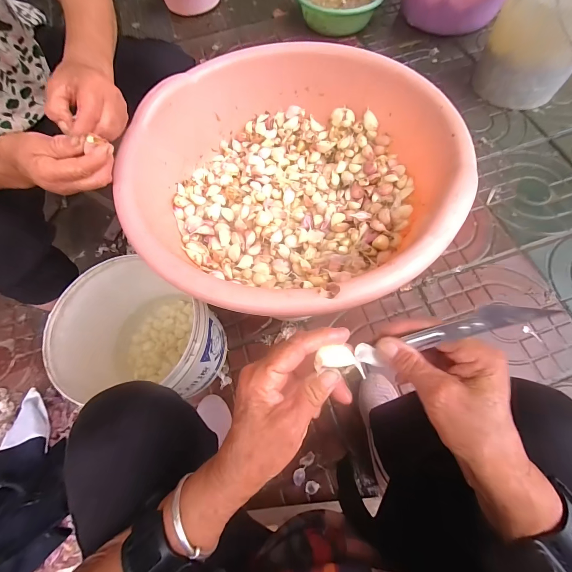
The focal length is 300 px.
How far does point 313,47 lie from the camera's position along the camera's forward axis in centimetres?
48.7

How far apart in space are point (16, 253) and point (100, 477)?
1.232ft

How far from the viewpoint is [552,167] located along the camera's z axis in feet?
2.902

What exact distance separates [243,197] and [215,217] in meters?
0.064

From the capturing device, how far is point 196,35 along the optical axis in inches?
47.49

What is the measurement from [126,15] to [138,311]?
137.6 centimetres

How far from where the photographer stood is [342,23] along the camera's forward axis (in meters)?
1.105

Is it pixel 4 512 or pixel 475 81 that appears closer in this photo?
pixel 4 512

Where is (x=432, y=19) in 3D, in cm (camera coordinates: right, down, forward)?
(52.8, -96.0, 106.8)

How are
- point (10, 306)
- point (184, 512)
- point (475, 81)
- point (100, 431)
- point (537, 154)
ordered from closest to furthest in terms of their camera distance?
point (184, 512) → point (100, 431) → point (10, 306) → point (537, 154) → point (475, 81)

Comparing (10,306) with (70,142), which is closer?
(70,142)

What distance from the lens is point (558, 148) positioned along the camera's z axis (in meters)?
0.912

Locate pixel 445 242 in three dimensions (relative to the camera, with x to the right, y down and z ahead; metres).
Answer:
(0.173, -0.047, 0.321)

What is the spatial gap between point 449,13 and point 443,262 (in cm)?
94.0

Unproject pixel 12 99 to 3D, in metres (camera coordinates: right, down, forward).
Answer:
(-0.472, -0.323, 0.511)

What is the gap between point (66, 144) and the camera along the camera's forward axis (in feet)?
1.065

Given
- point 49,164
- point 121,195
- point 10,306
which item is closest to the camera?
point 49,164

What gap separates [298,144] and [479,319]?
0.471 meters

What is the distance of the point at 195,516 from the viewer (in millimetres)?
207

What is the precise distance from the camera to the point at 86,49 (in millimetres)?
378

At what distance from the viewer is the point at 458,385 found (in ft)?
0.667

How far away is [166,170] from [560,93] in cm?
133.0

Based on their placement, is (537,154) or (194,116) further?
(537,154)
